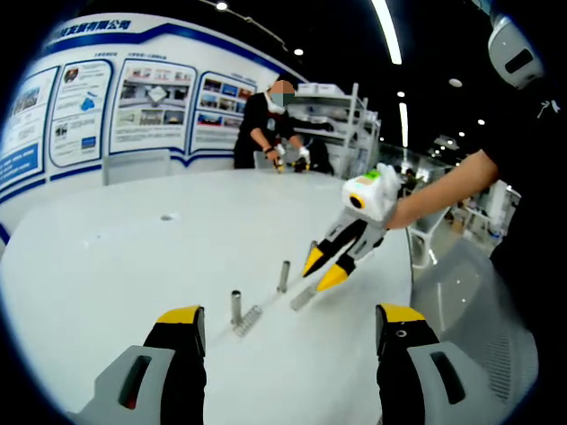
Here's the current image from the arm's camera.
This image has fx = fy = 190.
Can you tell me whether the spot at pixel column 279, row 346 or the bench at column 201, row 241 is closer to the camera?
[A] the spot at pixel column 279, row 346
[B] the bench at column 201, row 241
A
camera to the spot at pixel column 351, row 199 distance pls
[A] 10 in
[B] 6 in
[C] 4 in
A
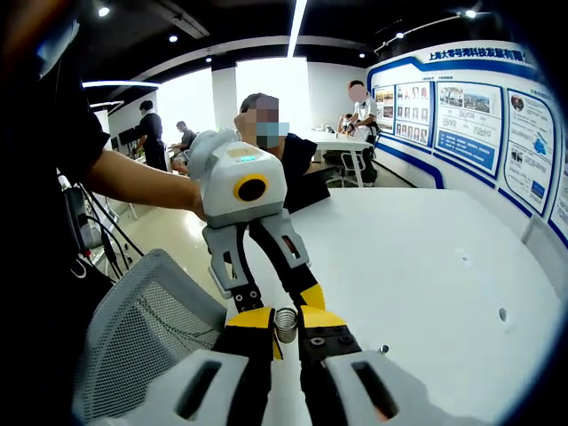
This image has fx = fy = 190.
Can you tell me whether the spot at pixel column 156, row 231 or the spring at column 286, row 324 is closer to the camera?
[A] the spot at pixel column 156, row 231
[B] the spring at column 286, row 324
B
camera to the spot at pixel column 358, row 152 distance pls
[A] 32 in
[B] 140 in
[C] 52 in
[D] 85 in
D
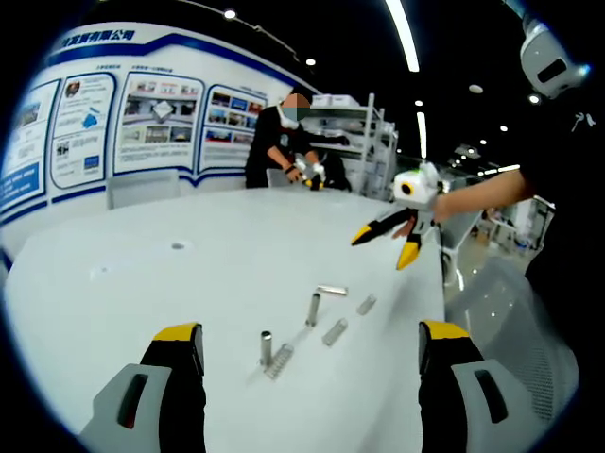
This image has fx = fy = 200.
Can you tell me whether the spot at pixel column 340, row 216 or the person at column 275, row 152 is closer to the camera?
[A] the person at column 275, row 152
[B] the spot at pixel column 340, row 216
B
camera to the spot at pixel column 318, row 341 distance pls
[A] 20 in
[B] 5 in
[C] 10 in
C
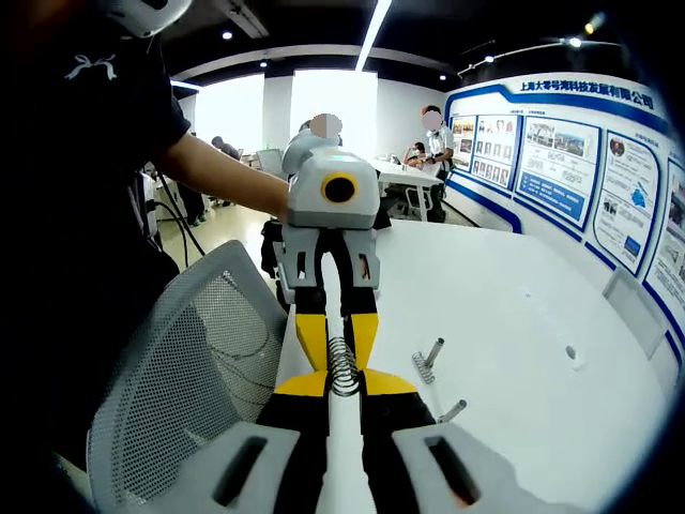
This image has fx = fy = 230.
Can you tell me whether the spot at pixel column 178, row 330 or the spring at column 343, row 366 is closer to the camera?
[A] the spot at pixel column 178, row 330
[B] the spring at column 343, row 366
B
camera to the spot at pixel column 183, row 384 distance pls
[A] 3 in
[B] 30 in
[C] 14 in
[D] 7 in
D
